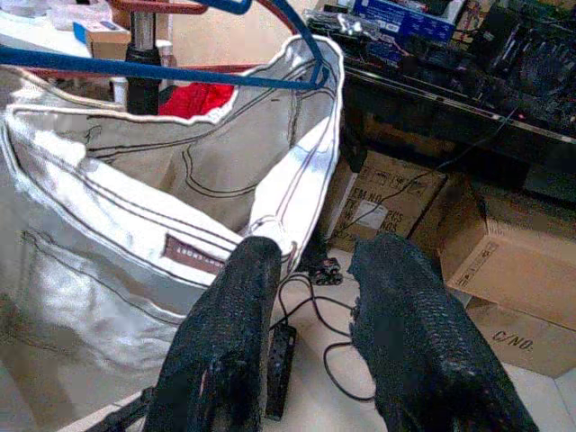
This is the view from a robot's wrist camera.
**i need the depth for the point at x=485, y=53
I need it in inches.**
34.7 in.

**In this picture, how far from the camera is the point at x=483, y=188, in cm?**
98.5 cm.

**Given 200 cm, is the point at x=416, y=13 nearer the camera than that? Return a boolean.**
True

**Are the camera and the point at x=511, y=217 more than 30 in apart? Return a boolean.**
True

